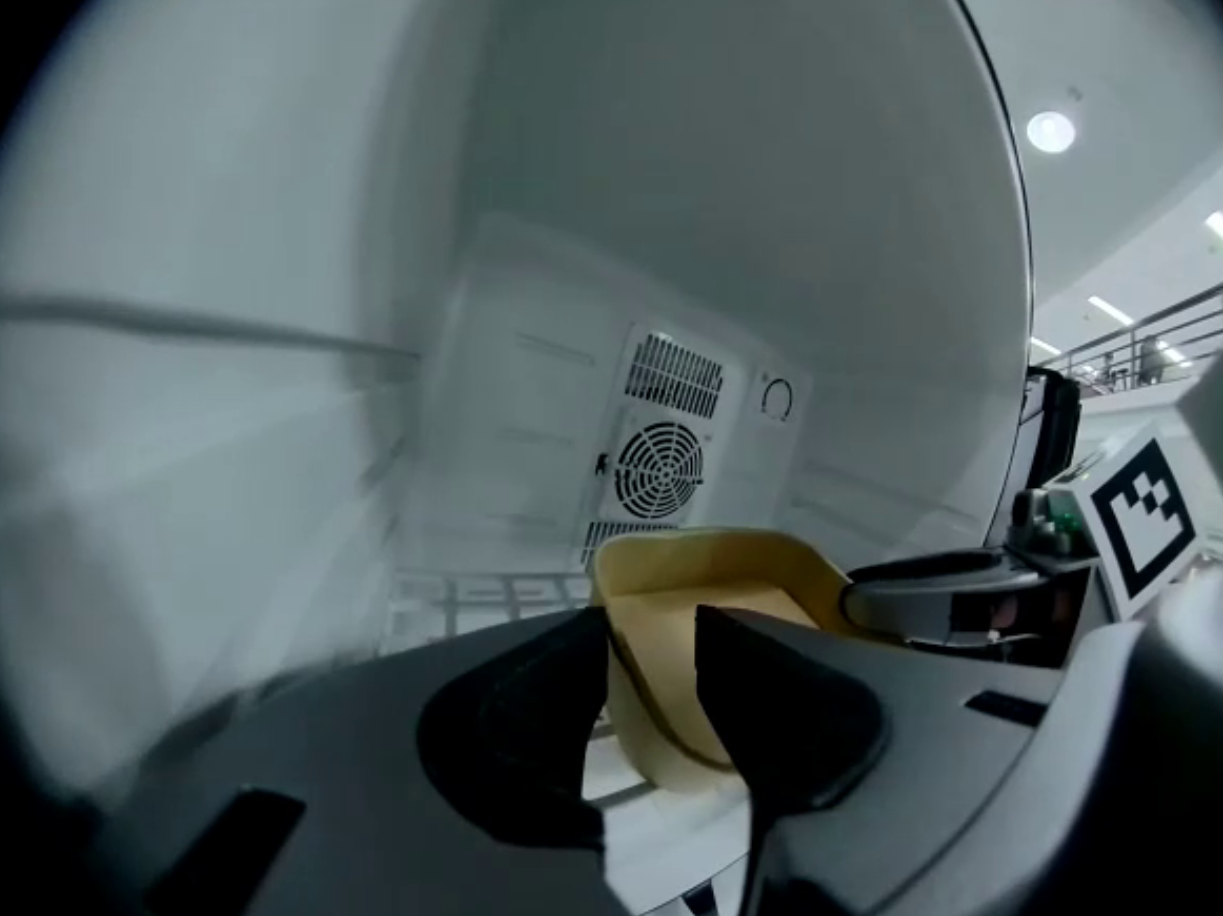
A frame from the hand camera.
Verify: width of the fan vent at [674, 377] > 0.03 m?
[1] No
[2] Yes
2
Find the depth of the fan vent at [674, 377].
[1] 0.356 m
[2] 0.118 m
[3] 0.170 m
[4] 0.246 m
4
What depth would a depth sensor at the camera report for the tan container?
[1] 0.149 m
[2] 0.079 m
1
